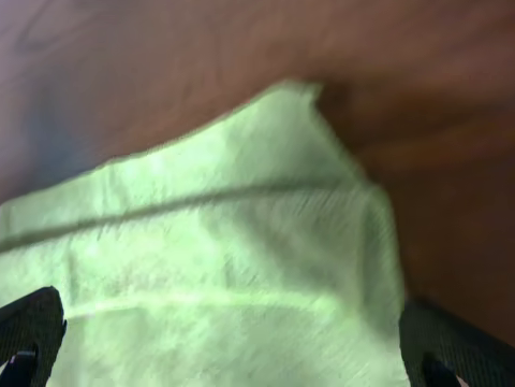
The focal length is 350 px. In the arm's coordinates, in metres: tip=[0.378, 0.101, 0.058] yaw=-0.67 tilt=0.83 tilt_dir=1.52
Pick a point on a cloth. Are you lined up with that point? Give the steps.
Cloth: pixel (212, 248)
Going straight down, the gripper lands at: (311, 302)
Offset right in the image ≈ -0.046 m
Offset up in the image ≈ 0.024 m
Image right, in the arm's axes = (cos(yaw), sin(yaw)) = (cos(-0.67), sin(-0.67)) = (0.784, -0.621)
Image up, in the arm's axes = (-sin(yaw), cos(yaw)) = (0.621, 0.784)
Move = offset right × image right + offset up × image up = -0.046 × (0.784, -0.621) + 0.024 × (0.621, 0.784) = (-0.021, 0.047) m
New position = tip + move = (0.378, 0.101) + (-0.021, 0.047) = (0.357, 0.148) m
Distance to move = √((-0.021)² + 0.047²) = 0.051 m
Lined up (within 0.02 m)? 0.051 ≥ 0.02, so no
